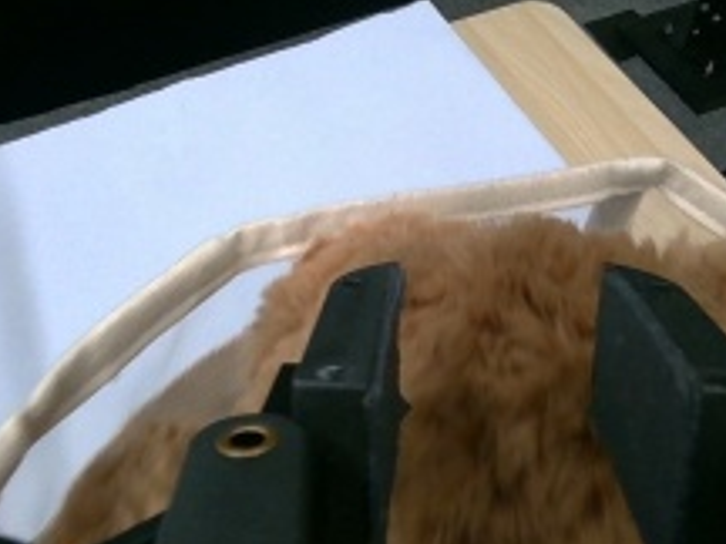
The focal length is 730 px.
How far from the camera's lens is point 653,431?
78 mm

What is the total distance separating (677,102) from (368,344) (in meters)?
1.516

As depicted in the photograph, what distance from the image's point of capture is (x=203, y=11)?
1145 millimetres

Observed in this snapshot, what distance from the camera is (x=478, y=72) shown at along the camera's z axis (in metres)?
0.463

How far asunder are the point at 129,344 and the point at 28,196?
0.315 meters

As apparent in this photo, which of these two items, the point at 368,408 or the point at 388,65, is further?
the point at 388,65

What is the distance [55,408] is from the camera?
0.460ft

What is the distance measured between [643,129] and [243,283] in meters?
0.262

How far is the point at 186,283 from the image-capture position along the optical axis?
0.162 metres

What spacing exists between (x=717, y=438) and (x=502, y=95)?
1.328 feet

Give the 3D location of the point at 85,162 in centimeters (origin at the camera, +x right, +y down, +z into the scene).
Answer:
(-16.0, -6.4, 43.9)

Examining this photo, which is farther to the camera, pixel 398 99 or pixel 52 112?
pixel 52 112

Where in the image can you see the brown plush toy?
(505, 418)

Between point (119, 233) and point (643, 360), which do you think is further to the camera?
point (119, 233)

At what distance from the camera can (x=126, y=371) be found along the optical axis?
1.173 feet

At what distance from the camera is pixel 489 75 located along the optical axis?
18.15 inches

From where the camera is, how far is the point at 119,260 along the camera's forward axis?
0.397m

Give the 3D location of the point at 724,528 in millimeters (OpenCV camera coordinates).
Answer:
(37, 26, 71)
